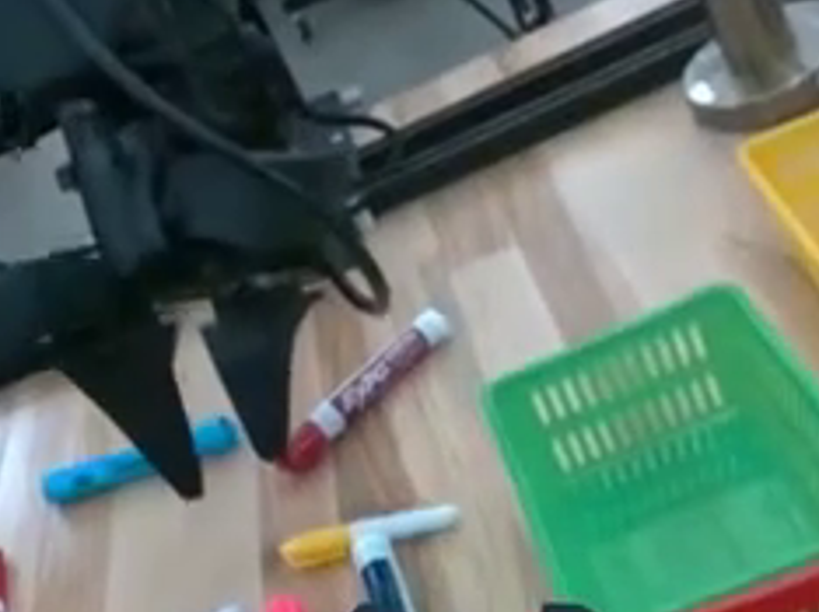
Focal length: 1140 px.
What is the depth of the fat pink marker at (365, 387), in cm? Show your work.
Physical size ≈ 11.8 cm
Edge pixels: (284, 466), (441, 316)
Apparent size = √((441 - 284)² + (466 - 316)²) = 217 px
Distance from the camera = focal length · physical size / apparent size = 1140 · 11.8 / 217 = 62.0 cm
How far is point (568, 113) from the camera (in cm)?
73.4
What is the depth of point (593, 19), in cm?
83.6
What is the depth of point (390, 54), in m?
3.223
